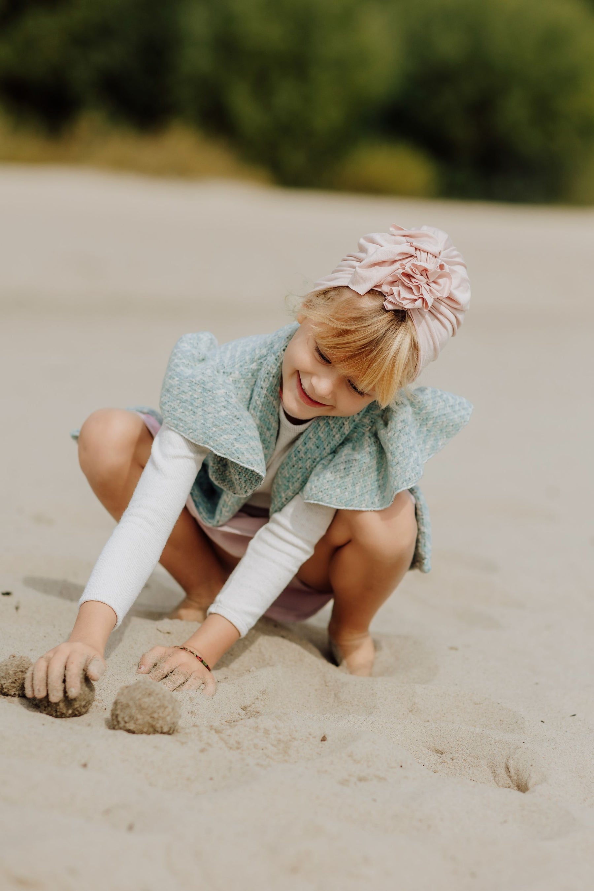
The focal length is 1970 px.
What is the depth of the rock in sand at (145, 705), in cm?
187.9
